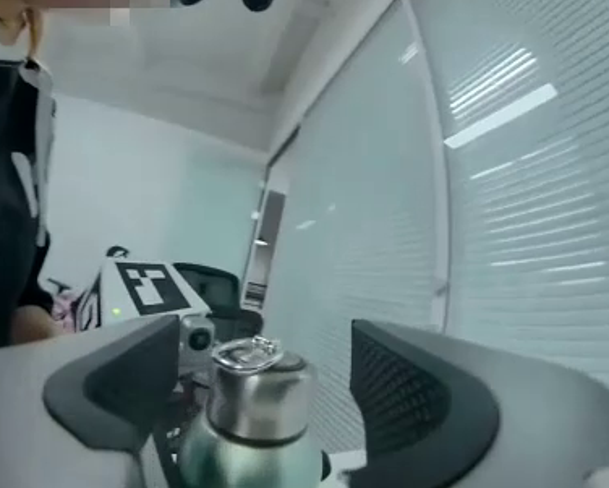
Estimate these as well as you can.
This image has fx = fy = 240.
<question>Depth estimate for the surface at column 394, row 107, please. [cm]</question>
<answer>76 centimeters</answer>
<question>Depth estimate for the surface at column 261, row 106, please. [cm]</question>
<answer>270 centimeters</answer>
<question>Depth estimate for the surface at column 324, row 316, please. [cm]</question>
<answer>90 centimeters</answer>
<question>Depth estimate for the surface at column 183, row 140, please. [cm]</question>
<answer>224 centimeters</answer>
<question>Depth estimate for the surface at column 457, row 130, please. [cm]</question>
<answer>54 centimeters</answer>
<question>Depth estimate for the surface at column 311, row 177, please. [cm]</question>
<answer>132 centimeters</answer>
